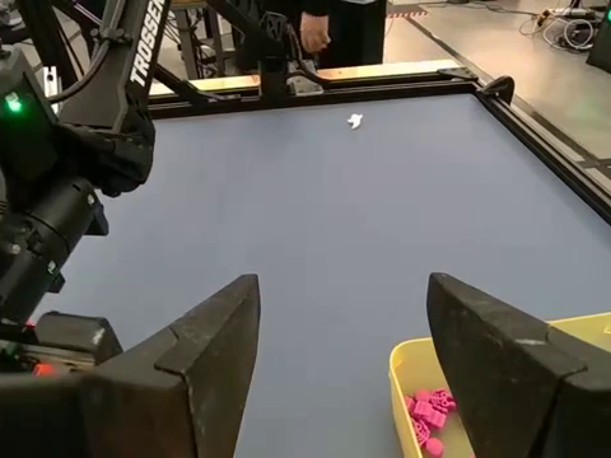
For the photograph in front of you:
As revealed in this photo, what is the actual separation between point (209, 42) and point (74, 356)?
3.026m

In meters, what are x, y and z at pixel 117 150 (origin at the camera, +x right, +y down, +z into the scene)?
(-0.123, -0.052, 0.271)

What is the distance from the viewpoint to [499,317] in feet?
0.259

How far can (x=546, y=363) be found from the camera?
0.063m

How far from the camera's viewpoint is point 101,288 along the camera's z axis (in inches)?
17.11

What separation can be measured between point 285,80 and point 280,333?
50.0cm

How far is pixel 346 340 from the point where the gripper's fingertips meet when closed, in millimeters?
274

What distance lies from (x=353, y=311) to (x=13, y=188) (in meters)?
0.284

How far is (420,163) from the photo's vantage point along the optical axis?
0.585m

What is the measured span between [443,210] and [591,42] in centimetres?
372.8

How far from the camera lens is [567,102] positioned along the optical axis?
2.558m

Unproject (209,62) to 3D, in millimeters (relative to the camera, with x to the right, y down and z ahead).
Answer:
(-658, -1137, 2822)

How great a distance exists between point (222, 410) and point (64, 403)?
42 millimetres

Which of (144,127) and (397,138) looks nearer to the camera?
(144,127)

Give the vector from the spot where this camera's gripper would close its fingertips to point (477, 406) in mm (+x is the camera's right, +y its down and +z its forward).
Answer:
(24, 18, -26)

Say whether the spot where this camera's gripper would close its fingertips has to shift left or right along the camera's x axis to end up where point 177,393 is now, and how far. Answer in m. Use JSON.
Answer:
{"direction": "left", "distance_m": 0.027}

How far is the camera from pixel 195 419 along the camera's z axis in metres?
0.060

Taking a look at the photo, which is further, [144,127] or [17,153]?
[144,127]

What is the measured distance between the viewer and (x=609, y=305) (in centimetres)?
38.4

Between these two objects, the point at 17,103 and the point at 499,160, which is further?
the point at 499,160

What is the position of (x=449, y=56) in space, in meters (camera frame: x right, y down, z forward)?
(1.147, -1.370, 3.269)

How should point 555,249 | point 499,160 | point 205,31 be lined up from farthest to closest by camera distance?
point 205,31, point 499,160, point 555,249

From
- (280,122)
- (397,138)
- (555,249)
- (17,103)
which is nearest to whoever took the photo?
(17,103)

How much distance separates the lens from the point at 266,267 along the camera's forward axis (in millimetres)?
445

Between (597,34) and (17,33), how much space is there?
3722mm

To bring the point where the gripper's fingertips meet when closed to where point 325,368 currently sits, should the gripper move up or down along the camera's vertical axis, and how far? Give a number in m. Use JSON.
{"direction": "down", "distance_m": 0.099}

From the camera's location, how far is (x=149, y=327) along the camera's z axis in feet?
1.286
